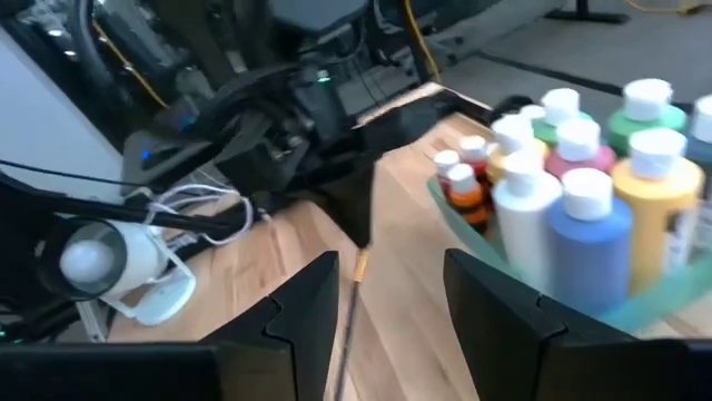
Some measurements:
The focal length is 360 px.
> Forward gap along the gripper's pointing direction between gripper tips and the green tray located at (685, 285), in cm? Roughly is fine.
14 cm forward.
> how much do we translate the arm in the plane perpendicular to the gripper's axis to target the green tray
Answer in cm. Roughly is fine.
24 cm to the right and 10 cm down in the end effector's frame.
